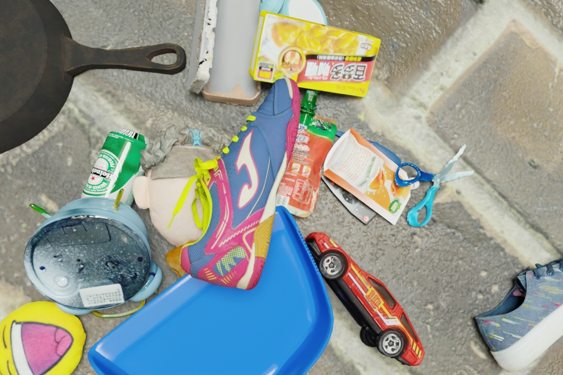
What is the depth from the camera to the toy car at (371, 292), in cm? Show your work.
Edge pixels: (324, 233), (404, 364)
Actual size across the line of sight ≈ 18.1 cm
Size in the image = √((404 − 324)² + (364 − 233)²) = 153 px
Focal length ≈ 500 px
Depth = focal length × actual size / size in the image = 500 × 18.1 / 153 = 59.2 cm
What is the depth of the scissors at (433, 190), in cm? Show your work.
Edge pixels: (395, 172), (462, 152)
Actual size across the line of sight ≈ 9.0 cm
Size in the image = √((462 − 395)² + (172 − 152)²) = 70 px
Depth = focal length × actual size / size in the image = 500 × 9.0 / 70 = 64.3 cm
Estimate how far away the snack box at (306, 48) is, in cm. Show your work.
Edge pixels: (254, 42), (373, 70)
Actual size across the line of sight ≈ 14.6 cm
Size in the image = √((373 − 254)² + (70 − 42)²) = 122 px
Depth = focal length × actual size / size in the image = 500 × 14.6 / 122 = 59.8 cm
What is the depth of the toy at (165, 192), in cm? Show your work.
Edge pixels: (195, 128), (172, 252)
Actual size across the line of sight ≈ 14.5 cm
Size in the image = √((195 − 172)² + (252 − 128)²) = 126 px
Depth = focal length × actual size / size in the image = 500 × 14.5 / 126 = 57.5 cm
